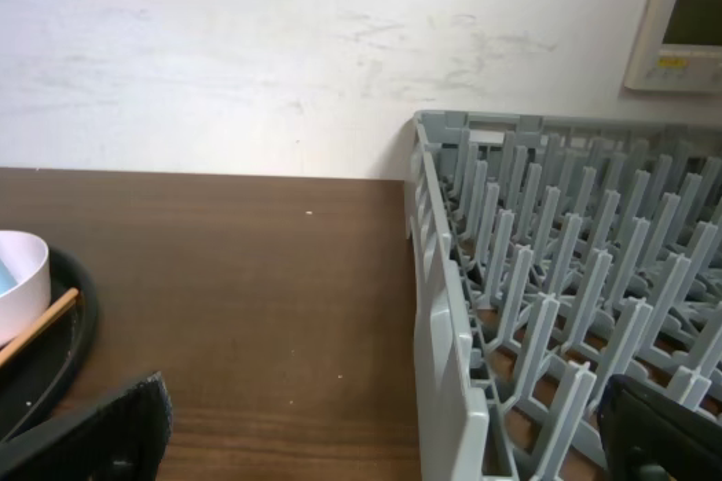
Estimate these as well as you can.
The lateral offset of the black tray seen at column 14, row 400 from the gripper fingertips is 23.5 cm left.
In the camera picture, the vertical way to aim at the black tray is down.
